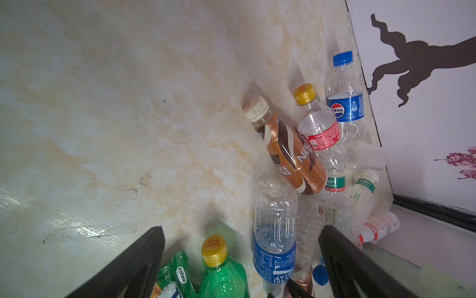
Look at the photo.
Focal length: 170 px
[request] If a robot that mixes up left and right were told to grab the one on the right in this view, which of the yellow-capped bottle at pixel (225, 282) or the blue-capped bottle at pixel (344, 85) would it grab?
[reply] the yellow-capped bottle
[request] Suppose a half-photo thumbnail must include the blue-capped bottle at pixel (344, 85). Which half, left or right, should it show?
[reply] right
